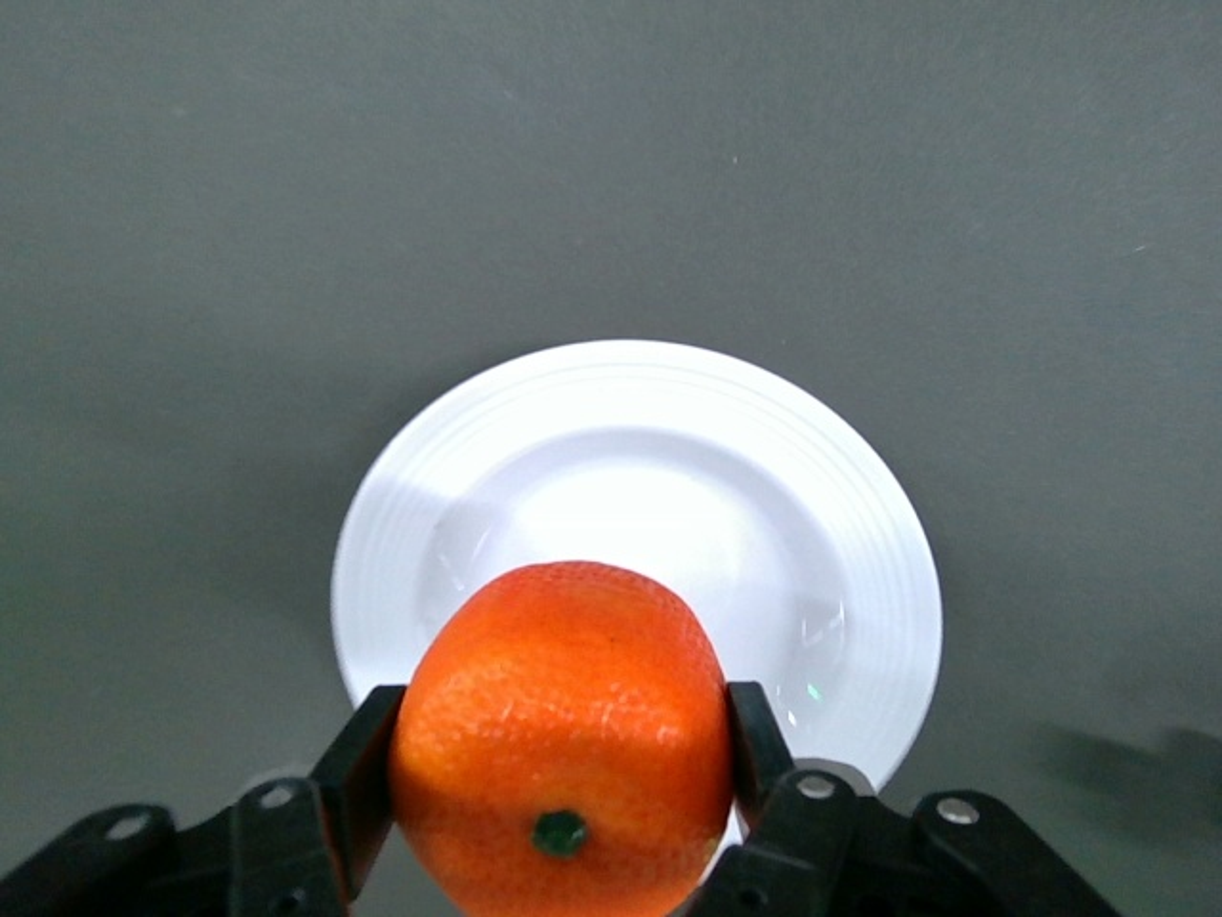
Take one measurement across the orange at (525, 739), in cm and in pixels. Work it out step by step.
Real span: about 6.0 cm
Opposite edges: (394, 739), (728, 739)
Span in pixels = 728 - 394 = 334 px
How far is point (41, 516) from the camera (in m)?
0.32
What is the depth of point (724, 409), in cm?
24.9
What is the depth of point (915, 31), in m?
0.24
